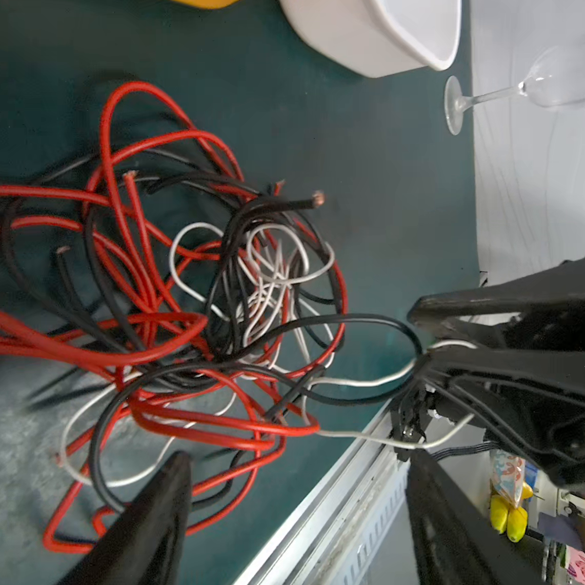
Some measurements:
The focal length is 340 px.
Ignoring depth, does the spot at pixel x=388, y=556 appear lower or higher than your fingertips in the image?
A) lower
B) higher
A
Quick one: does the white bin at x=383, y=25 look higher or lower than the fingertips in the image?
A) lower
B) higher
B
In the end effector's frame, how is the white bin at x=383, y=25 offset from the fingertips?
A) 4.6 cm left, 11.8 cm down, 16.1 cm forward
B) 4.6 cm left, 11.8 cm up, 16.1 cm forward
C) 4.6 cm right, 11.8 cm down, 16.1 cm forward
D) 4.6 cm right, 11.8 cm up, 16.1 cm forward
D
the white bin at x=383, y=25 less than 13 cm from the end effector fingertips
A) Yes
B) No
B
